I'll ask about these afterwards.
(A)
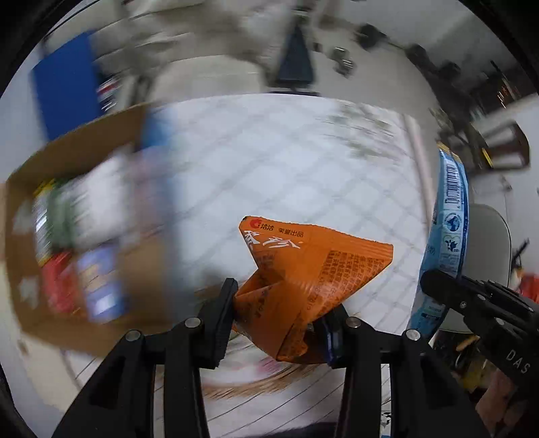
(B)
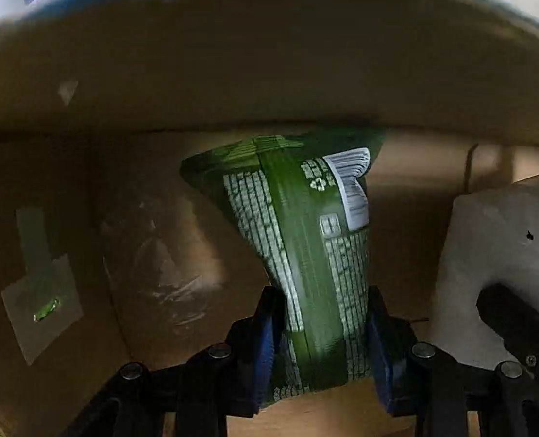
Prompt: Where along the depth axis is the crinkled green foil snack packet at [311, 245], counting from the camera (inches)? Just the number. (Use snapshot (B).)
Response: 3.5

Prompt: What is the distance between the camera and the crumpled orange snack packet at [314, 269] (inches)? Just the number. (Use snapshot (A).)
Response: 3.2

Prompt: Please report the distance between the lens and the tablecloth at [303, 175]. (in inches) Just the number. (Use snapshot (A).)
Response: 11.2

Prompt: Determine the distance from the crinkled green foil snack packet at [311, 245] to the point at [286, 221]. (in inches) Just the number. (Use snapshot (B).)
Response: 0.4

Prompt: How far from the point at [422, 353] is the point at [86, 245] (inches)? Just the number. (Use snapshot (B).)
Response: 5.6

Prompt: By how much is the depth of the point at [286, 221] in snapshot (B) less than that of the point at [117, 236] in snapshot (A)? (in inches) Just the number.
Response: 4.3

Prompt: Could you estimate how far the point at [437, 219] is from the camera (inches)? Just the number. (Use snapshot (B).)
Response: 5.6

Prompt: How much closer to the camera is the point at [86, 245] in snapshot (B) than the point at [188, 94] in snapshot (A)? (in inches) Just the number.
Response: 16.7

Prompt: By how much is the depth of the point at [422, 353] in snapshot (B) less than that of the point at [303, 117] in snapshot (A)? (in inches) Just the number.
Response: 8.9

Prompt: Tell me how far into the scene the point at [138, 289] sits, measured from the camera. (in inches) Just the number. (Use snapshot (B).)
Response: 5.7

